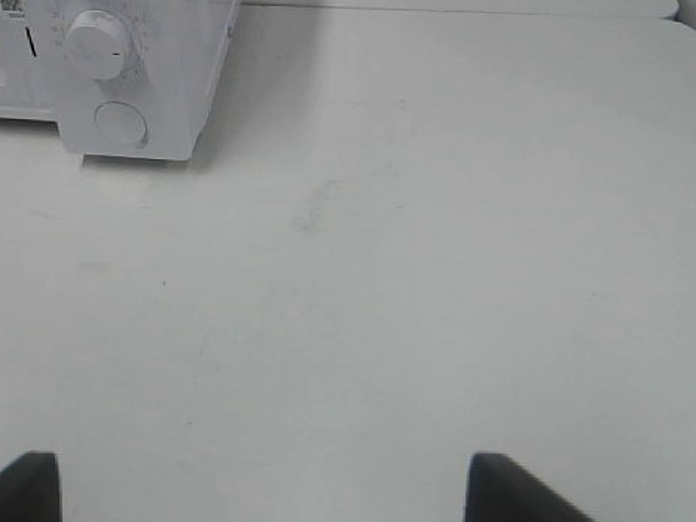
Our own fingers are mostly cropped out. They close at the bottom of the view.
1. Given the gripper's current pointing direction, how far ahead of the fingertips is the round button at (121,122) in cm? A rough figure will do.
41 centimetres.
2. How far does the microwave at (113,63) sit from the gripper fingertips in cm? A rough figure will do.
38 centimetres.
3. In the left-right direction, how far is the round button at (121,122) from the fingers in cm? A rough figure will do.
Left by 9 centimetres.
